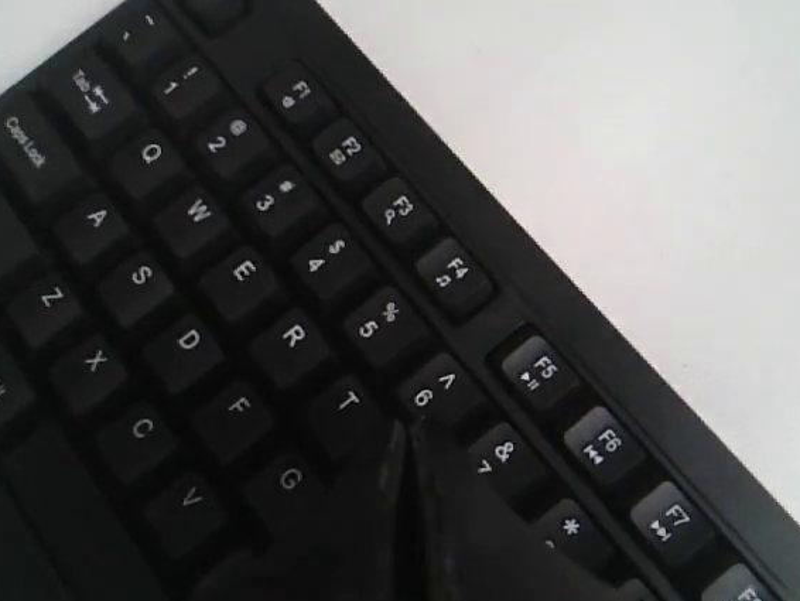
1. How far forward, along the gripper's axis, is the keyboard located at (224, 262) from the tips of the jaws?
2.0 in
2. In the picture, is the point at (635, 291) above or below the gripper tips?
above
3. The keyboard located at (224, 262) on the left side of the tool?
yes
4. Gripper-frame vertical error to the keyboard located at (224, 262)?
1.1 in up
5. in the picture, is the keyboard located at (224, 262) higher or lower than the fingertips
higher
